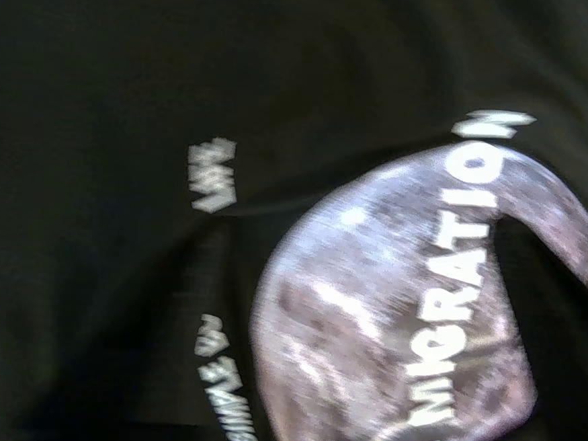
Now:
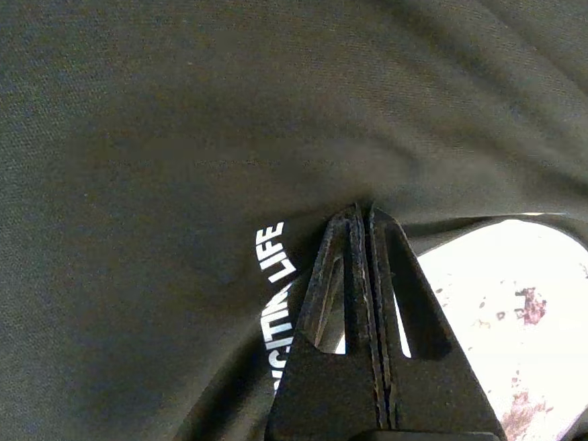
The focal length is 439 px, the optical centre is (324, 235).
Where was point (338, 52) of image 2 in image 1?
out of view
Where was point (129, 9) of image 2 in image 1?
out of view
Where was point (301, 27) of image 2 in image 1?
out of view
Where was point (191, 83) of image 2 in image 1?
out of view
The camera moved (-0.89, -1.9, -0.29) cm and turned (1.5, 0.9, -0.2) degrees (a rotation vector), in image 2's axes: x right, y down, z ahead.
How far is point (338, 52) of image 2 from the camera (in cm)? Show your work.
Same point in image 1: out of view, so can't triangulate
Depth by eye ≈ 9.3 cm
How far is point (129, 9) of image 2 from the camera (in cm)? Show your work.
Same point in image 1: out of view, so can't triangulate
Depth by eye ≈ 7.3 cm
